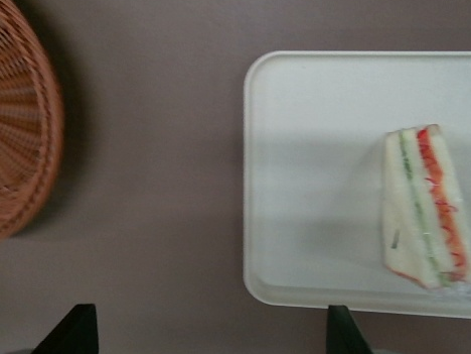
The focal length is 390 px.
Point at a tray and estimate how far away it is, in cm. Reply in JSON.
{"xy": [320, 112], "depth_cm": 37.1}
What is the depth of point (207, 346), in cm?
47.0
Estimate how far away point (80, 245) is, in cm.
45.1
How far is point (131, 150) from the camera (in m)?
0.41
